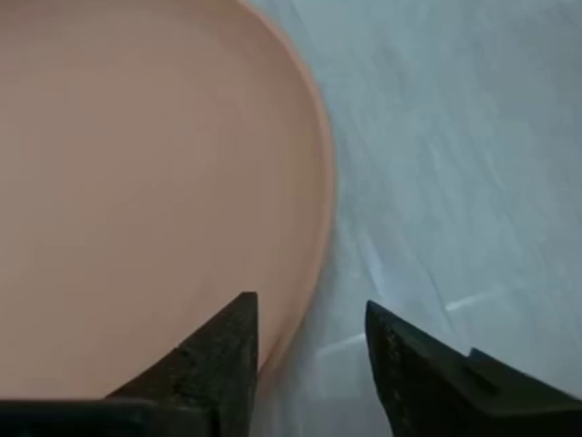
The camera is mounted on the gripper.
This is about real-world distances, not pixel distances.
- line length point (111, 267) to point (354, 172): 0.086 meters.
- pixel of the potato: Not visible.
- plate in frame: Yes.
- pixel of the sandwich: Sandwich not found.
